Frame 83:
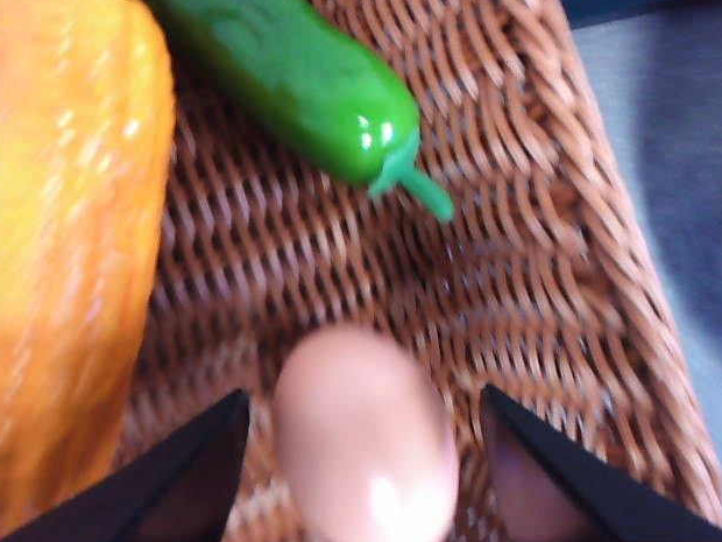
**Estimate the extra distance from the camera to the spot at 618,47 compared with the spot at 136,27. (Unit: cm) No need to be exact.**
8

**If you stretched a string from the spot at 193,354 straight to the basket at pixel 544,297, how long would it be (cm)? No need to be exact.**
10

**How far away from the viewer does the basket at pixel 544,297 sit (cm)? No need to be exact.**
14

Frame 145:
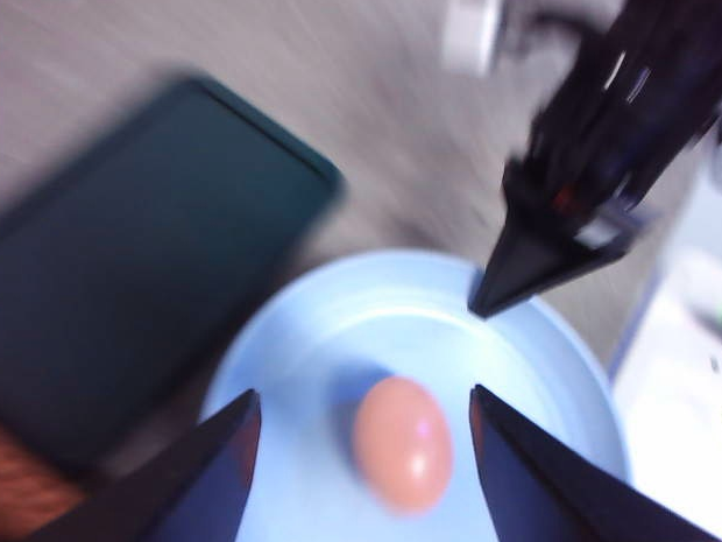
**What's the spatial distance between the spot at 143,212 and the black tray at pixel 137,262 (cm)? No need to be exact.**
4

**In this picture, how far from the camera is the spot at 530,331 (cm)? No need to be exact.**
32

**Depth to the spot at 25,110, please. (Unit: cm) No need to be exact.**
38

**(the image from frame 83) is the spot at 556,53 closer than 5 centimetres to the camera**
no

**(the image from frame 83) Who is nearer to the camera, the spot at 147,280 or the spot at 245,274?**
spot at 147,280

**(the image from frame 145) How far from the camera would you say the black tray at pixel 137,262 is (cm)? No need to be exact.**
34

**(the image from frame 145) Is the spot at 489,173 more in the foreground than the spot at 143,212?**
no

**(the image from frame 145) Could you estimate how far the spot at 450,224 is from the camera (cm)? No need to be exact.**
39

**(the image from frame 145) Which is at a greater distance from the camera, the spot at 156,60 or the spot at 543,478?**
spot at 156,60

